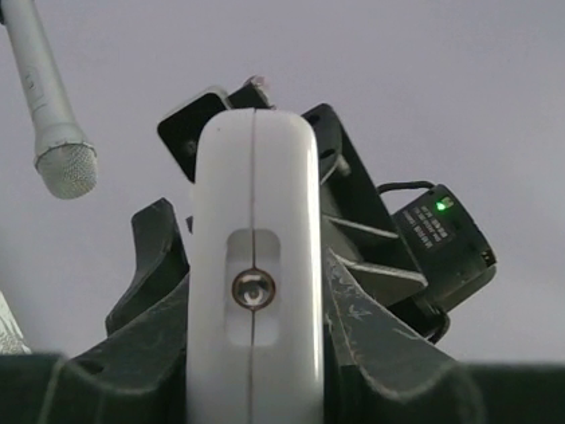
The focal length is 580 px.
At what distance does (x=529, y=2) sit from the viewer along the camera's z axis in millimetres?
847

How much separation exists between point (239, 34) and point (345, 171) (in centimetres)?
63.3

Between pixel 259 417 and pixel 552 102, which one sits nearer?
pixel 259 417

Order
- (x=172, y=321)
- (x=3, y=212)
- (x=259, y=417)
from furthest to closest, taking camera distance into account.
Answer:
(x=3, y=212), (x=172, y=321), (x=259, y=417)

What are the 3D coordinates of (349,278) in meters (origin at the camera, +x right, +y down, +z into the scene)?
(0.013, 0.013, 0.117)

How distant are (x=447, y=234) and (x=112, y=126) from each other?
2.073 feet

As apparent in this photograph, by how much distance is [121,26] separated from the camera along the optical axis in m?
0.82

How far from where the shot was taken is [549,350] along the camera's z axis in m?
0.89

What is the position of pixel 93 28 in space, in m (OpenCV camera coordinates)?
(-0.274, -0.265, 0.821)

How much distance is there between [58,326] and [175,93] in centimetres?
38.0

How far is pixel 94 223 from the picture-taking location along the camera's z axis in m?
0.84

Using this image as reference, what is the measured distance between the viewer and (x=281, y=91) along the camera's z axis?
84.1cm

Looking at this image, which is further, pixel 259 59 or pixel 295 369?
pixel 259 59

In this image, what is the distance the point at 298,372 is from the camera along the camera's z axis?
0.223ft

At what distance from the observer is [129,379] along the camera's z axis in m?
0.07

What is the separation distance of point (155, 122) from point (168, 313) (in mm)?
770

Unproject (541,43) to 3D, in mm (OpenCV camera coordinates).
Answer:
(389, -253, 853)

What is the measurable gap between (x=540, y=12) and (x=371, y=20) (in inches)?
10.11

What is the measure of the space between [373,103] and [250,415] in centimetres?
81.4

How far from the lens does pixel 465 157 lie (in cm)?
85.8

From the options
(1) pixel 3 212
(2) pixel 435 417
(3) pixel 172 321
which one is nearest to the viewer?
(2) pixel 435 417

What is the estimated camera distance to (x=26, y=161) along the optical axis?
0.83 metres

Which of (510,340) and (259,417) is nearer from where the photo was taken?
(259,417)
